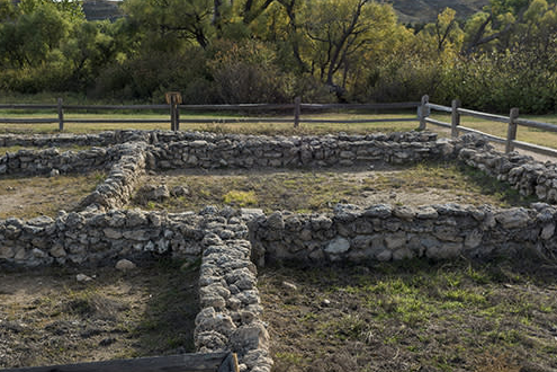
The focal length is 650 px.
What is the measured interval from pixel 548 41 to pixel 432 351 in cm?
2602

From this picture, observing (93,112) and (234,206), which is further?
(93,112)

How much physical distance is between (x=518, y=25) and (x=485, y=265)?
50928 millimetres

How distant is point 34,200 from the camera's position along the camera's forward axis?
11.4m

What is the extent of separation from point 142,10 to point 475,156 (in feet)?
70.9

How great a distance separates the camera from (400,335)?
19.1ft

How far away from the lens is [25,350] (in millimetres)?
5344

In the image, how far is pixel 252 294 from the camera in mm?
5878

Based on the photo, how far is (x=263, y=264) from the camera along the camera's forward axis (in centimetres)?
791

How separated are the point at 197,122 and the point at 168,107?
2102 mm

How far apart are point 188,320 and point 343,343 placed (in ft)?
4.78

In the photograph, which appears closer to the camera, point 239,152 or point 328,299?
point 328,299

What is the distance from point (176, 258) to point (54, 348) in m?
2.65

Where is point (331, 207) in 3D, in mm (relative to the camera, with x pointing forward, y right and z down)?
(10343, 775, 371)

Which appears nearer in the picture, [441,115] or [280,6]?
[441,115]

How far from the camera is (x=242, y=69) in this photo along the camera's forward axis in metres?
25.6

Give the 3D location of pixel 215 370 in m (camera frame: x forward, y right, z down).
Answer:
(2.09, -0.21, 0.61)

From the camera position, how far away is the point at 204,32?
1265 inches

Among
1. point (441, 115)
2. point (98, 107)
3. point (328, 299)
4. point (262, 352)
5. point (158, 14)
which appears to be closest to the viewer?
point (262, 352)

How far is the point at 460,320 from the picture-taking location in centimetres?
621

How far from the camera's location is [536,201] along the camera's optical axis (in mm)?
11187

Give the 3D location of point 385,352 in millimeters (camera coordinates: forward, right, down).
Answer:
(5467, 877, 1390)

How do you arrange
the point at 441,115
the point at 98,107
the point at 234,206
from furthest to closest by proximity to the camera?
the point at 441,115, the point at 98,107, the point at 234,206
